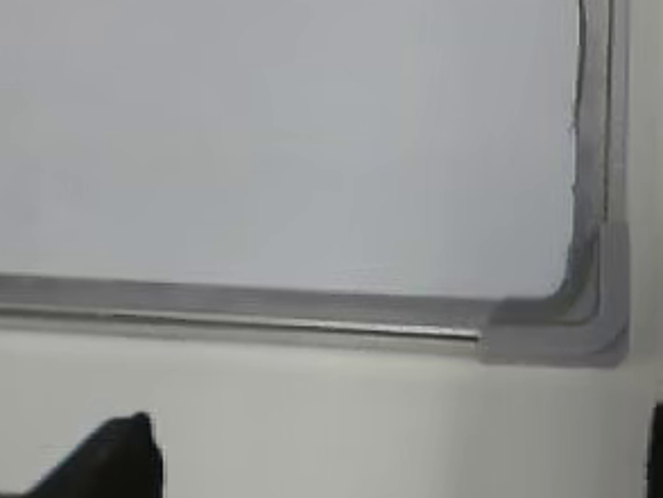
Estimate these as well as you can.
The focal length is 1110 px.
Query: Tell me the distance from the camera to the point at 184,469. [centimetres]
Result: 34.4 centimeters
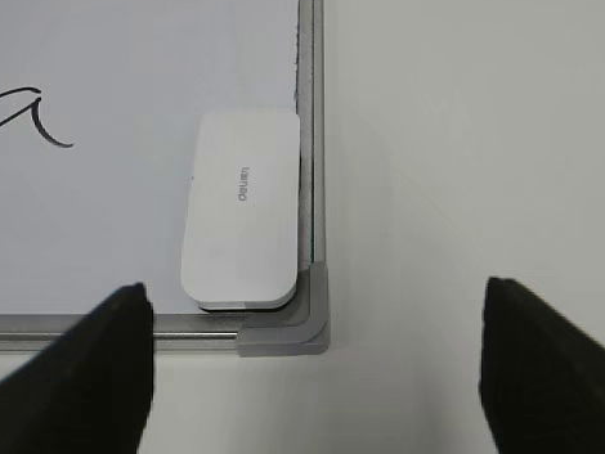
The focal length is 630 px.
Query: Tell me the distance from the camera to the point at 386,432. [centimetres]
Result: 29.7 centimeters
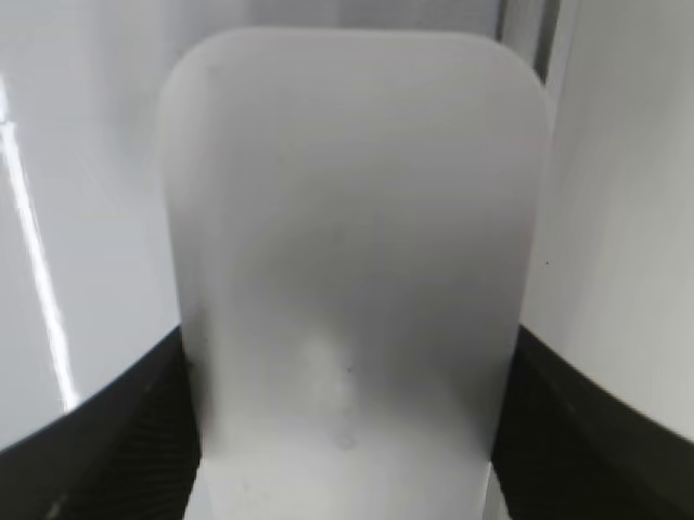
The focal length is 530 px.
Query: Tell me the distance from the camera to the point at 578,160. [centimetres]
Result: 14.6 centimeters
